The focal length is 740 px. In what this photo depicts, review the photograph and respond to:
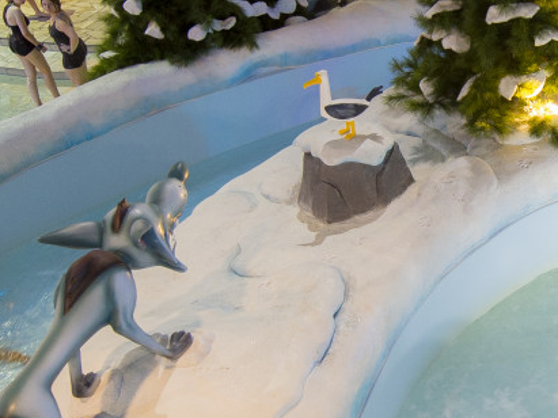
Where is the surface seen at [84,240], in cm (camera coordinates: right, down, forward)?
(-81, 14, 400)

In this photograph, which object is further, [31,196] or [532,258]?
[31,196]

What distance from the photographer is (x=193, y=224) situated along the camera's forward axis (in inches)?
236

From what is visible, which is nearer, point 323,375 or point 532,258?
point 323,375

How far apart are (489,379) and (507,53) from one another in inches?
95.9

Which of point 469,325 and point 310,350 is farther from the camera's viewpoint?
point 469,325

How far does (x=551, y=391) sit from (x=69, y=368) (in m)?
2.82

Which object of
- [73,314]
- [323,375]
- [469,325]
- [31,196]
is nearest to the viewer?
[73,314]

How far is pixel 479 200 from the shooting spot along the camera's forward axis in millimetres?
5499

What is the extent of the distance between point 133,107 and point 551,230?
164 inches

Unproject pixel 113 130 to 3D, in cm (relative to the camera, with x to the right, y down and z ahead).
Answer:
(-136, -73, 773)

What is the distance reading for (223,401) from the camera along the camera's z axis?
4.34 m

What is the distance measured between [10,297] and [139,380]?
8.11 feet

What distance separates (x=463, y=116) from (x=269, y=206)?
67.3 inches

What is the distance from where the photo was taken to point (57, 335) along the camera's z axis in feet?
12.0

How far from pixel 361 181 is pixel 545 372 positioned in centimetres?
188

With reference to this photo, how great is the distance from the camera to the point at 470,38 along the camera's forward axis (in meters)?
5.54

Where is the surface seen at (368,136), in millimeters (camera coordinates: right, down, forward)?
(683, -534, 5578)

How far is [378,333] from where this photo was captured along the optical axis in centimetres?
475

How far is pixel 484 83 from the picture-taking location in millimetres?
5627

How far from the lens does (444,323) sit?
5349 millimetres

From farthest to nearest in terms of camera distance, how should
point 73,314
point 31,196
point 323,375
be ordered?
point 31,196 > point 323,375 > point 73,314

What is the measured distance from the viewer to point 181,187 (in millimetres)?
4219
